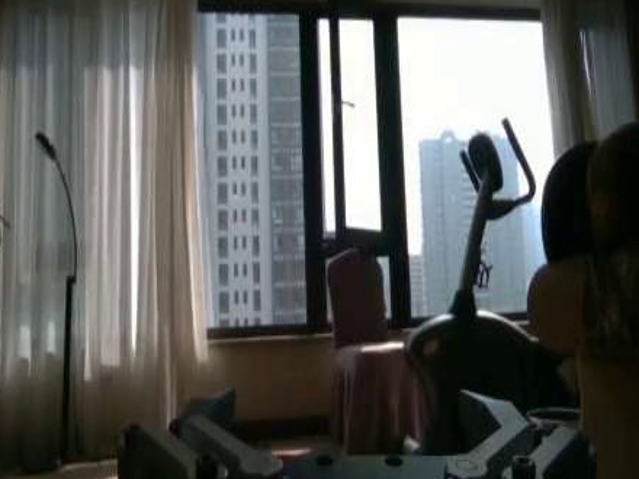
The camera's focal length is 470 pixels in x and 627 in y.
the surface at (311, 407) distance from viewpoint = 3.05 meters
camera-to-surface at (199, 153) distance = 3.21 meters
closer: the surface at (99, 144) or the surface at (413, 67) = the surface at (99, 144)
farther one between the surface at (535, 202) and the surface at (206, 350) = the surface at (535, 202)
